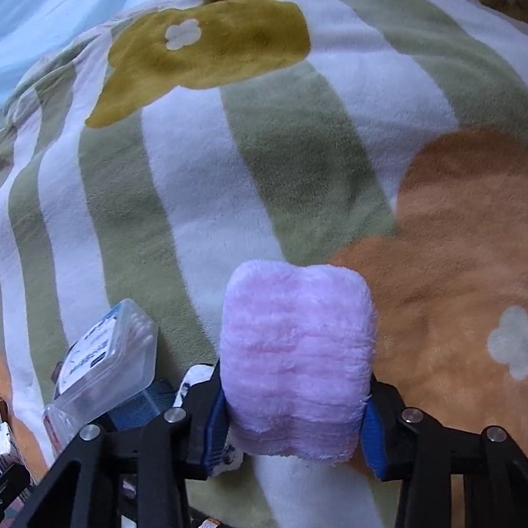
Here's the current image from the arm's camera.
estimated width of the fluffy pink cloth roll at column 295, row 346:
48 millimetres
